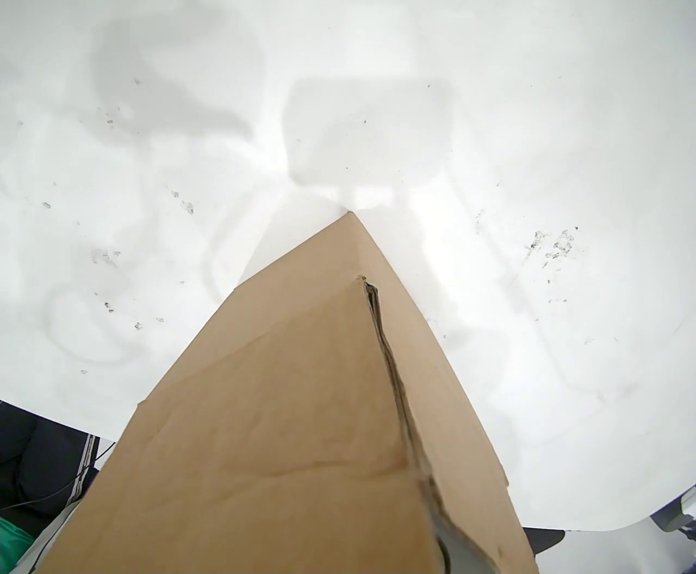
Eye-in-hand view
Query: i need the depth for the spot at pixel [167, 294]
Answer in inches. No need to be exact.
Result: 6 inches
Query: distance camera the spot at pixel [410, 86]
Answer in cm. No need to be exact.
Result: 10 centimetres
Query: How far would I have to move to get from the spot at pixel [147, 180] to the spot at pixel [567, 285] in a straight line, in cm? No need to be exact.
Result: 23 centimetres
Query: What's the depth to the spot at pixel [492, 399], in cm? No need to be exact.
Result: 18 centimetres
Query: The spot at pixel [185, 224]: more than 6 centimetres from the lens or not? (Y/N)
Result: Y
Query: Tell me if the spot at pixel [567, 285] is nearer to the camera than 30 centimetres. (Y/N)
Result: Y
